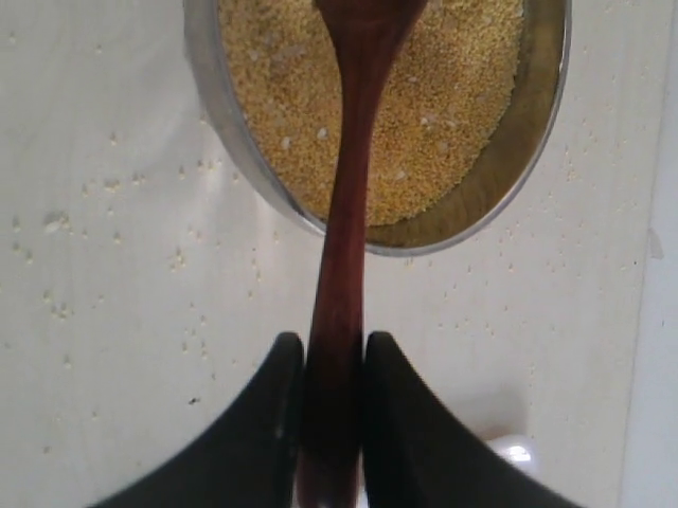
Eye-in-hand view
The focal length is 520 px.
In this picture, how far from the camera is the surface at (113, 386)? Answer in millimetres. about 182 millimetres
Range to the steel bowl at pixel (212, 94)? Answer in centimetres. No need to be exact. about 13 centimetres
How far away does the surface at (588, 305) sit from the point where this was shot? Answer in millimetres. about 357 millimetres
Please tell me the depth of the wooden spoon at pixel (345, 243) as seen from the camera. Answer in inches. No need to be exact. about 4 inches
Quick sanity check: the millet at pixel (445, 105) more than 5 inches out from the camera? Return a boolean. true
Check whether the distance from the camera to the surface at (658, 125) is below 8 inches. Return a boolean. false
